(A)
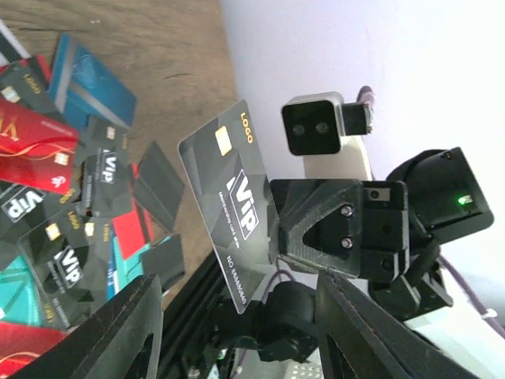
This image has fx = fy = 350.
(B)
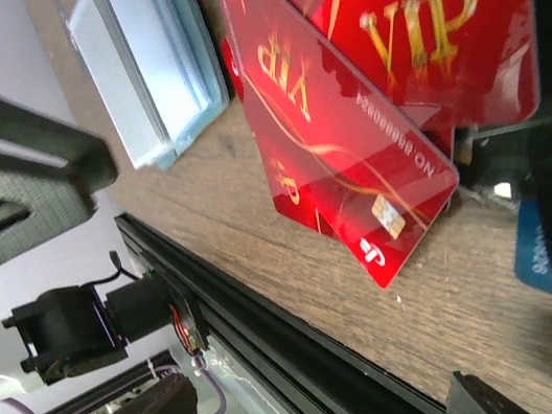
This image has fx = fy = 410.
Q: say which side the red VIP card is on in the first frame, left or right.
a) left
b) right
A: a
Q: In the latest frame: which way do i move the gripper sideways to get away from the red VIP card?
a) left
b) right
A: a
